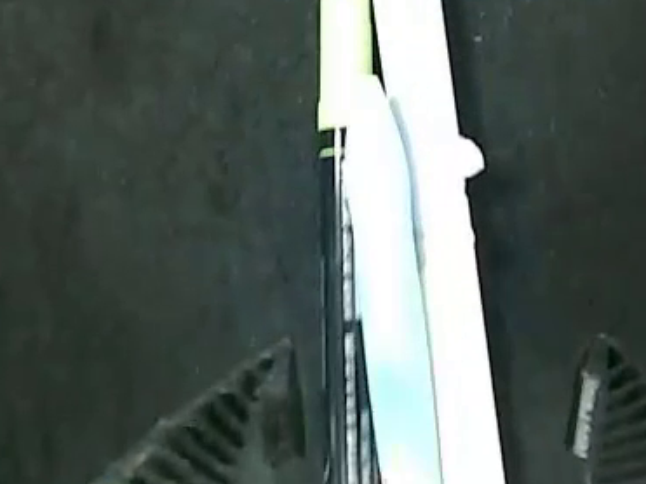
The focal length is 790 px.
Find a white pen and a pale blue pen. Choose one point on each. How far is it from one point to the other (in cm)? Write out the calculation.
White pen: pixel (422, 119), depth ≈ 14.4 cm
Pale blue pen: pixel (382, 295), depth ≈ 13.9 cm
Difference in the image plane ≈ 3.3 cm
Depth difference = 14.4 − 13.9 = 0.5 cm
Total distance = √(difference in the image plane² + depth difference²) = √(3.3² + 0.5²) = 3.3 cm
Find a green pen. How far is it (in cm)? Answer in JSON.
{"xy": [343, 51], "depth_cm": 14.5}
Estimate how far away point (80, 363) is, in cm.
15.8
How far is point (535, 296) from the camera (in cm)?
15.2
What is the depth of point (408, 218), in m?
0.140
